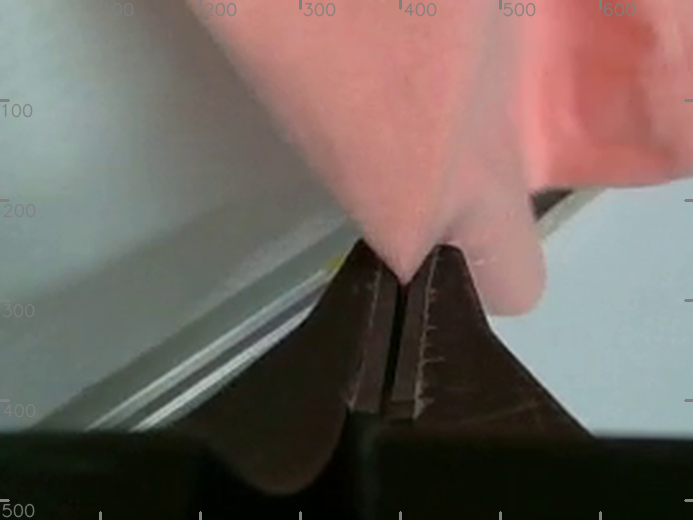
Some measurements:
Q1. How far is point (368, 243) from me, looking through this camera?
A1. Around 14.3 centimetres.

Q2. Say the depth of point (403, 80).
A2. 13.7 centimetres from the camera.

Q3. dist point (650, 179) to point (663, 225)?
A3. It comes to 9.6 centimetres.

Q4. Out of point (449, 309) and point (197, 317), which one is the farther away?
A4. That would be point (197, 317).

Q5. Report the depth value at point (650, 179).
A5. Somewhere near 19.4 centimetres.

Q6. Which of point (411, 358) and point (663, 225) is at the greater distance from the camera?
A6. That's point (663, 225).

